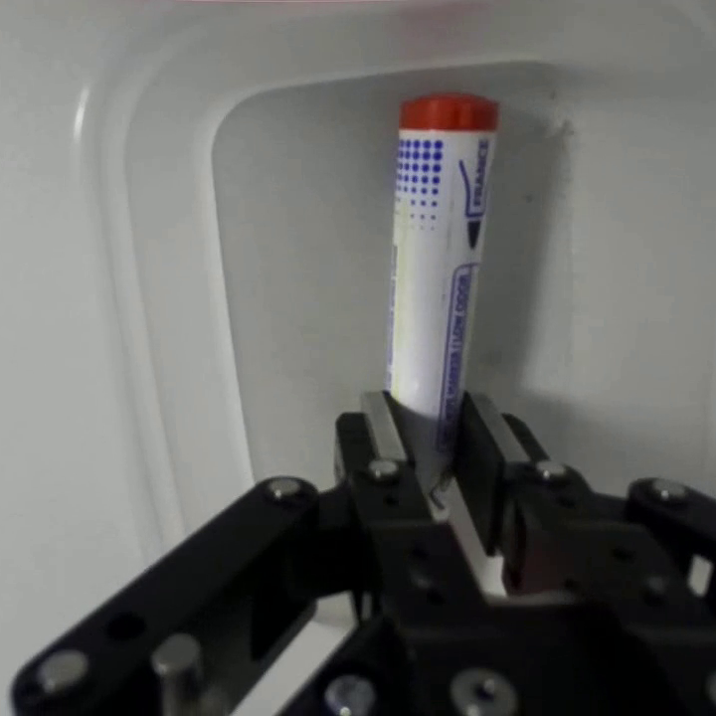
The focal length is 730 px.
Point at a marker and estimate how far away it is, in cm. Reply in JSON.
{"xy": [438, 260], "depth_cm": 15.0}
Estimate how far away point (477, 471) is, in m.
0.15
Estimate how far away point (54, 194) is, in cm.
17.0
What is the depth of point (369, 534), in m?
0.11
